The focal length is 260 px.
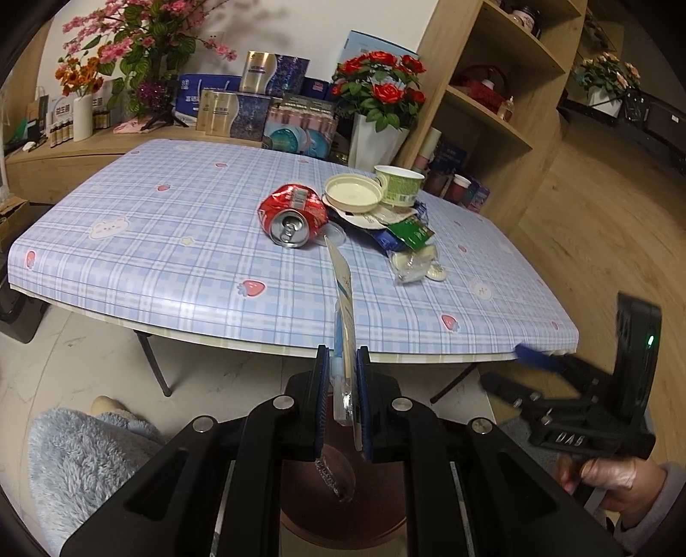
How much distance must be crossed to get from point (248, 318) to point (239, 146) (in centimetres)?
57.9

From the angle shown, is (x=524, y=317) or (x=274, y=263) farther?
(x=524, y=317)

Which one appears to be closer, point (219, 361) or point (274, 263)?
point (274, 263)

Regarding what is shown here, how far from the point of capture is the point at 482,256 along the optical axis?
0.561m

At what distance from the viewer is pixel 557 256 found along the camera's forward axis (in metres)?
0.684

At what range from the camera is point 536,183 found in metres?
0.755

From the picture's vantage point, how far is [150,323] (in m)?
0.222

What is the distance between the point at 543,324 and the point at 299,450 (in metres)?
0.580

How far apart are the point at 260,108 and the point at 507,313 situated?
35.66 inches

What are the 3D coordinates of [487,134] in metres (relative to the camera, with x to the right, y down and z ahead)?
(0.649, -0.665, 0.897)

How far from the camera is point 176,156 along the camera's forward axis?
1.581 feet

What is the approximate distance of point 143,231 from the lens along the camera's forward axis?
27.9cm

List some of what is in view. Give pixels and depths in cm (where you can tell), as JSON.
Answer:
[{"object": "table", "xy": [172, 240], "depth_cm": 28.6}, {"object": "fluffy blue slipper", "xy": [86, 463]}, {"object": "cream lid", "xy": [352, 195], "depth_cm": 40.6}, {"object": "green cup", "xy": [399, 187], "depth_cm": 39.7}, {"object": "brown trash bin", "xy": [343, 510], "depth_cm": 41.0}, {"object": "flat card package", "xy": [343, 300]}]

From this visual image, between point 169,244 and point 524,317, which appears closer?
point 169,244

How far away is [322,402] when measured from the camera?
0.264 ft

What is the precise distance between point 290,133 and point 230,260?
53.2 centimetres

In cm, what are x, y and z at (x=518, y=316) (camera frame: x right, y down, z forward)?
(33.9, 6.1, 42.0)

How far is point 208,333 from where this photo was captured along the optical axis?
0.240m
